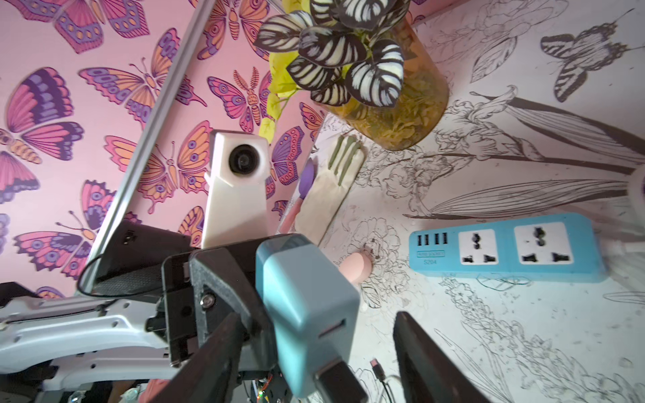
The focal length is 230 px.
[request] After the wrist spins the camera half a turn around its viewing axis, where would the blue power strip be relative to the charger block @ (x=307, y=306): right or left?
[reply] left
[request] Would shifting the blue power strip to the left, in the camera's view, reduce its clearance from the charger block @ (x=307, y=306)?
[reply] yes
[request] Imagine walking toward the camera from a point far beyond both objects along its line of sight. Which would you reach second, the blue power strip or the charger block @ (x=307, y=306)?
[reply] the charger block
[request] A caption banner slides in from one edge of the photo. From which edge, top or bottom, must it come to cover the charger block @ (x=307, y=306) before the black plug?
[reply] top
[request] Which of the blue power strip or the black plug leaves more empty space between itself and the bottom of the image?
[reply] the blue power strip
